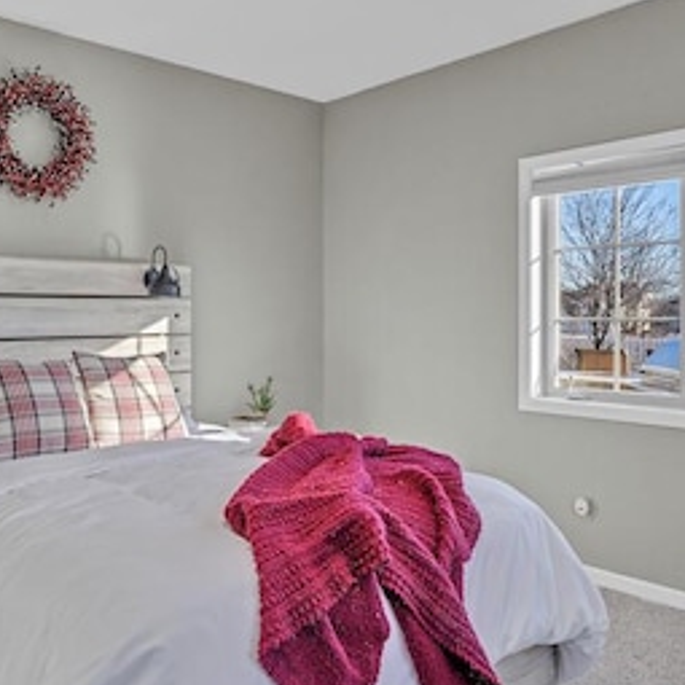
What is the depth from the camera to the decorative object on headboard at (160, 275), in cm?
389.8
